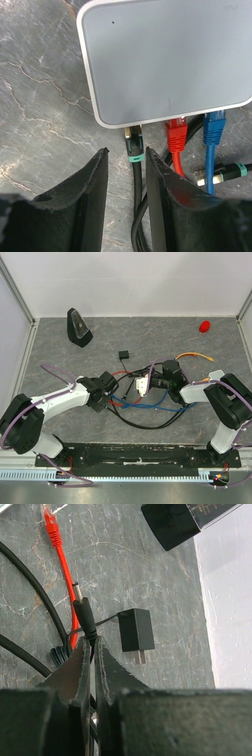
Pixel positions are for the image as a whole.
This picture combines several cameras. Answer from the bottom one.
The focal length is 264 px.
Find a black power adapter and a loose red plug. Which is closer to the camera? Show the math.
Black power adapter: pixel (137, 631), depth ≈ 30.2 cm
Loose red plug: pixel (49, 518), depth ≈ 25.8 cm
Depths: 25.8 < 30.2
Closer: loose red plug
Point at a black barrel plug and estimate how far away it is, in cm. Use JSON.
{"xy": [83, 610], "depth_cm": 13.5}
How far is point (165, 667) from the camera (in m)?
0.375
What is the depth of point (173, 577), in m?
0.466
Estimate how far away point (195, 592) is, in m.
0.524
